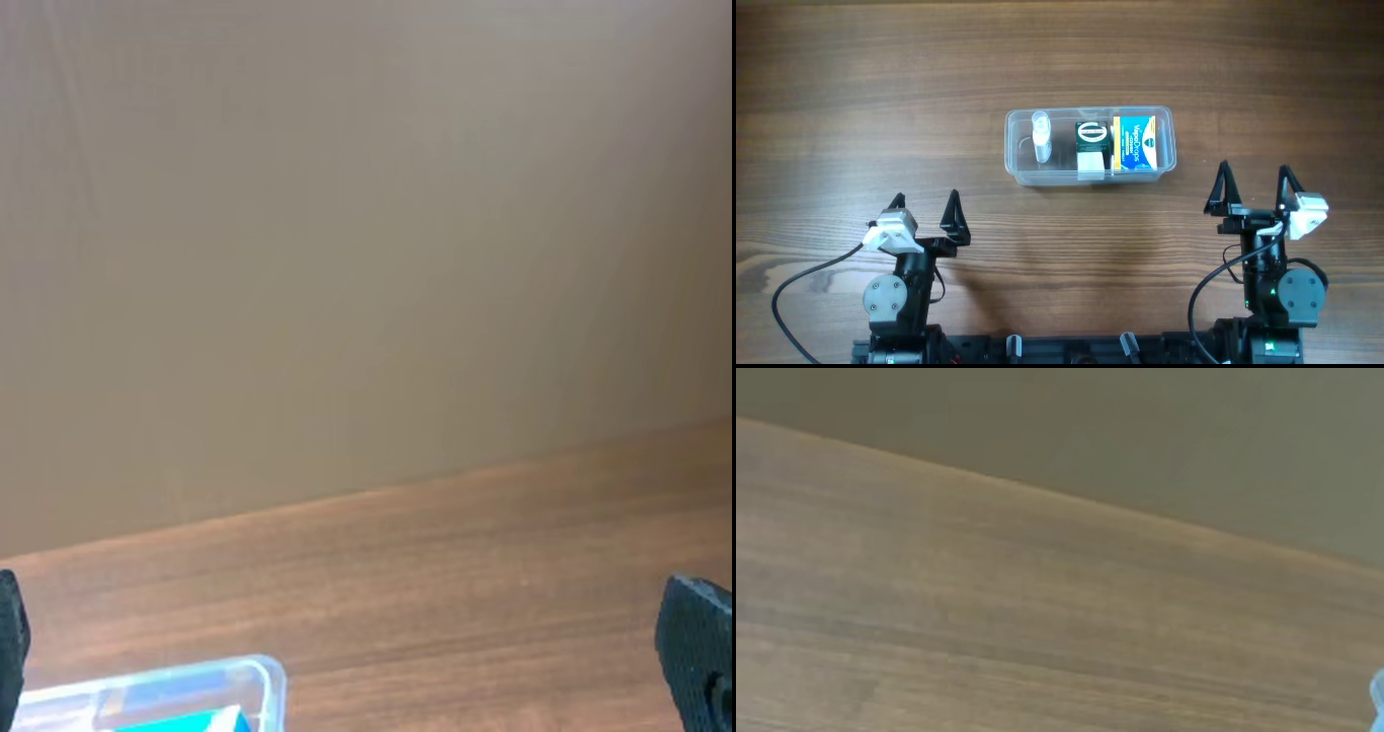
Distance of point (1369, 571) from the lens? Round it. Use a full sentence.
The distance between the lens and point (1369, 571) is 24 inches.
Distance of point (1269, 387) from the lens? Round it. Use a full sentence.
The distance between the lens and point (1269, 387) is 22 inches.
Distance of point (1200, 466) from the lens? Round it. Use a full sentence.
The distance between the lens and point (1200, 466) is 23 inches.
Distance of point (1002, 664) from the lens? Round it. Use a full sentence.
The distance between the lens and point (1002, 664) is 16 inches.
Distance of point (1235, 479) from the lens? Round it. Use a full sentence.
The distance between the lens and point (1235, 479) is 24 inches.
